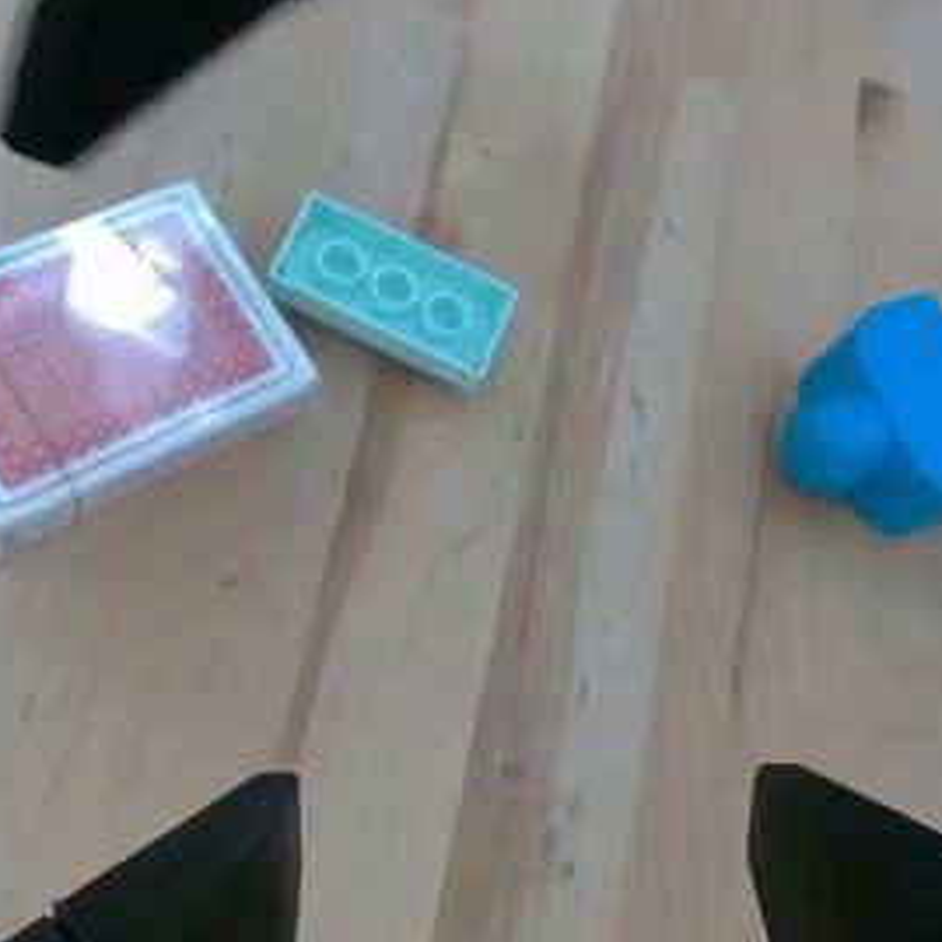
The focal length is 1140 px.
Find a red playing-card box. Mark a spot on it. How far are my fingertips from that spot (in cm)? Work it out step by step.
Where the fingertips would meet: pixel (521, 806), depth ≈ 11.0 cm
Red playing-card box: pixel (92, 351), depth ≈ 27.3 cm
Forward = object depth − fingertip depth = 27.3 − 11.0 = 16.3 cm
Right of the fingertips ≈ -8.8 cm
Down from the fingertips ≈ -8.1 cm
Distance = √(forward² + right² + down²) = √(16.3² + (-8.8)² + (-8.1)²) = 20.2 cm
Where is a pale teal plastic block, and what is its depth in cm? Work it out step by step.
Position in the image: (355, 274)
Opposite edges: (284, 240), (499, 344)
Apparent size = √((499 − 284)² + (344 − 240)²) = 239 px
True size ≈ 6.5 cm
Depth = focal length × true size ÷ apparent size = 1140 × 6.5 ÷ 239 = 31.0 cm
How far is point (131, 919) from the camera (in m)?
0.074
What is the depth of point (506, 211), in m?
0.342
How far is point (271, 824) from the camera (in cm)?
9.2
